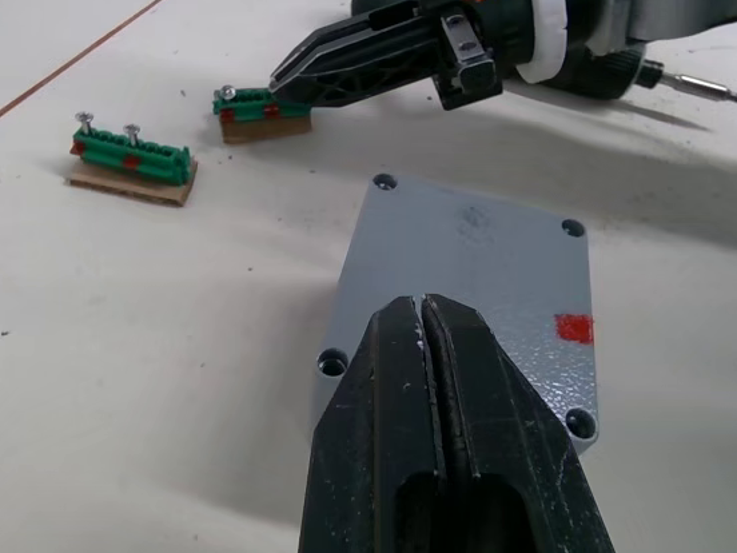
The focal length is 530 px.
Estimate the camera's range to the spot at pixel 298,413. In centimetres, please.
18.0 cm

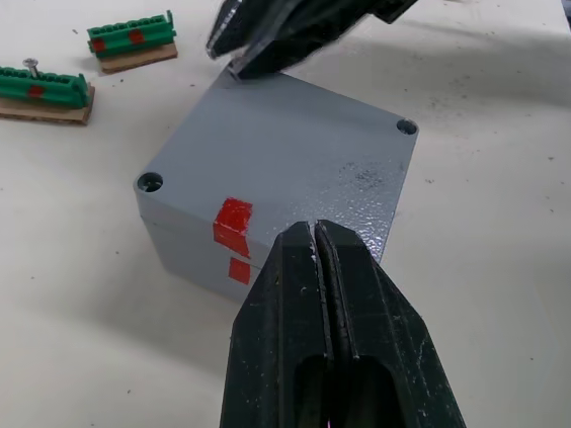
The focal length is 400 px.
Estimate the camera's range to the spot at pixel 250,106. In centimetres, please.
13.8 cm

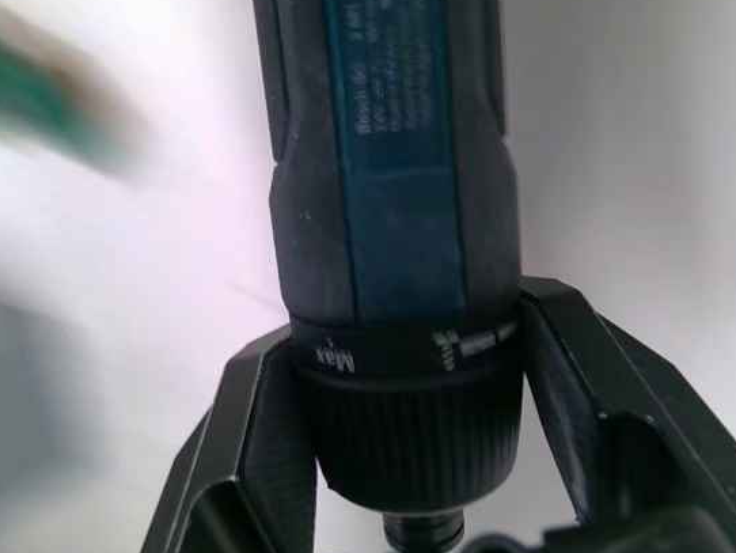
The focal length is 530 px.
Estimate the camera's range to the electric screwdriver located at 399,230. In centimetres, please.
6.8 cm

